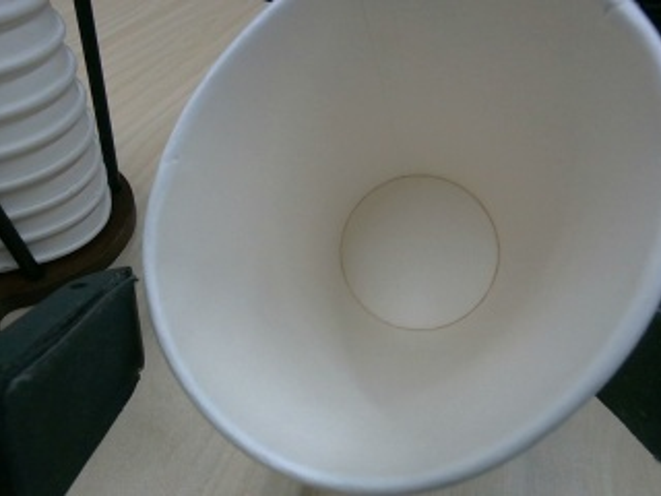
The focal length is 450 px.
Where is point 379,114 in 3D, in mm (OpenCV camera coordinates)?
(13, -35, 116)

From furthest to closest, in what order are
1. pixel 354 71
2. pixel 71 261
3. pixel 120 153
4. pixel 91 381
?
1. pixel 120 153
2. pixel 71 261
3. pixel 354 71
4. pixel 91 381

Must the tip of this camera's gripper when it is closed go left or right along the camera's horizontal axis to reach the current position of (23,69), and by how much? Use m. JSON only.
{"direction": "left", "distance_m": 0.113}

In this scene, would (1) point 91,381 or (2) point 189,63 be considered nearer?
(1) point 91,381

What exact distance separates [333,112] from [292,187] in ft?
0.071

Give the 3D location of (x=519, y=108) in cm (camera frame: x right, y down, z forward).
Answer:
(4.1, -3.0, 9.8)

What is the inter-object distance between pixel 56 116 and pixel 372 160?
0.128 meters

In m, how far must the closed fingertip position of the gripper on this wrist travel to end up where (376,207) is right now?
0.029

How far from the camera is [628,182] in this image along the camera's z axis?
74 millimetres

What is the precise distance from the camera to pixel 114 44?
1.244 feet

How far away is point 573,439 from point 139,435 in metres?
0.176

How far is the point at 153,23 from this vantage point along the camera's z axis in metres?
0.420

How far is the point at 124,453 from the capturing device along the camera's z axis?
160mm

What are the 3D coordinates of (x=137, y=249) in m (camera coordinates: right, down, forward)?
(-0.099, 0.001, 0.227)

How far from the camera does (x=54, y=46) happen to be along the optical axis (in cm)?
16.2

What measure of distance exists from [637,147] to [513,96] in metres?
0.031

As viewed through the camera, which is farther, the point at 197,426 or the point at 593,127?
the point at 197,426

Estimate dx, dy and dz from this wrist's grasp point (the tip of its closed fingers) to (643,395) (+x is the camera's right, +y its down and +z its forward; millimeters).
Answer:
(44, 17, -39)

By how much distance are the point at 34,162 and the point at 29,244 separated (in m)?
0.039

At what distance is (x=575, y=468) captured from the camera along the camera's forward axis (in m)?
0.181

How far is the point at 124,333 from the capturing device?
75mm

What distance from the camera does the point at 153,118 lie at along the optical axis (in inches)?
12.18

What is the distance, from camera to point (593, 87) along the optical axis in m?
0.080

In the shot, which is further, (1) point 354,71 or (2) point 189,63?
(2) point 189,63

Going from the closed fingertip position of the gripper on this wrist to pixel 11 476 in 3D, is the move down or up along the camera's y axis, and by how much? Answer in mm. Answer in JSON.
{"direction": "down", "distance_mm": 19}

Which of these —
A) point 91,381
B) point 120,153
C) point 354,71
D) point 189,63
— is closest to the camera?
point 91,381
